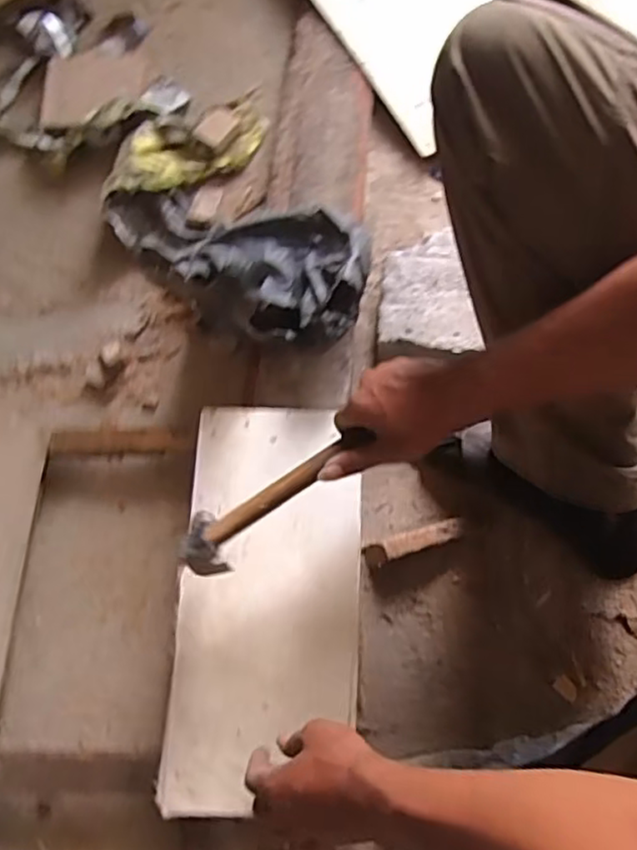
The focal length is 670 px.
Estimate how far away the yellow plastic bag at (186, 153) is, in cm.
85.3
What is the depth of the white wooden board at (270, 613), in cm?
63.5
